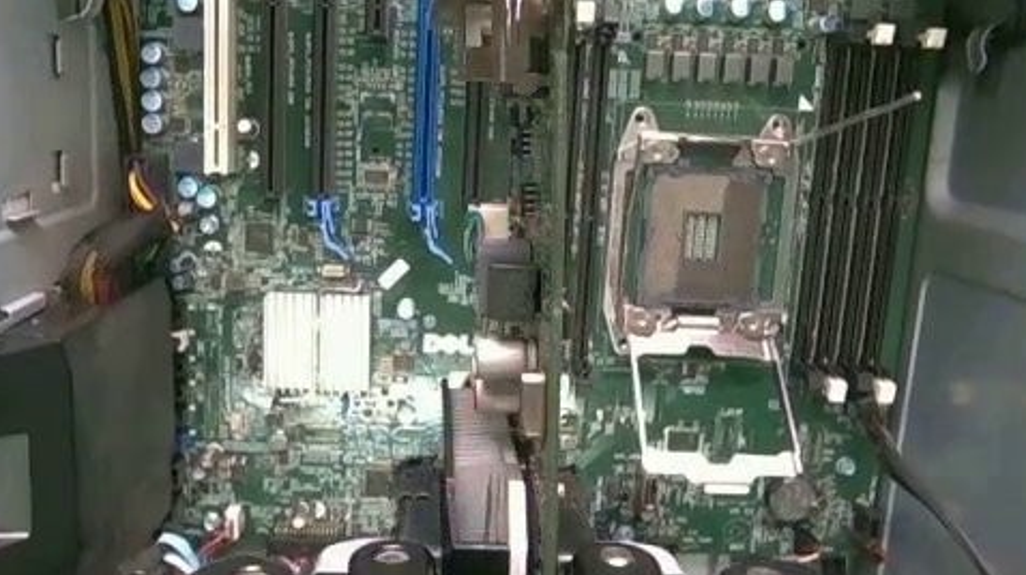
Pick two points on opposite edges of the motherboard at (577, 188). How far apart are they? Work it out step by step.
Real span: about 30.4 cm
Opposite edges: (172, 188), (915, 188)
Span in the image = 915 - 172 = 743 px
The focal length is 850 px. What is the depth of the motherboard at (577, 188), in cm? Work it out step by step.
Depth = focal length * real span / span in the image = 850 * 30.4 / 743 = 34.8 cm
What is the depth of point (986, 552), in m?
0.304
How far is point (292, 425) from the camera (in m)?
0.362
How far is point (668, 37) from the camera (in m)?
0.337
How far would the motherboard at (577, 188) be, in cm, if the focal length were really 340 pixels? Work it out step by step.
Depth = focal length * real span / span in the image = 340 * 30.4 / 743 = 13.9 cm
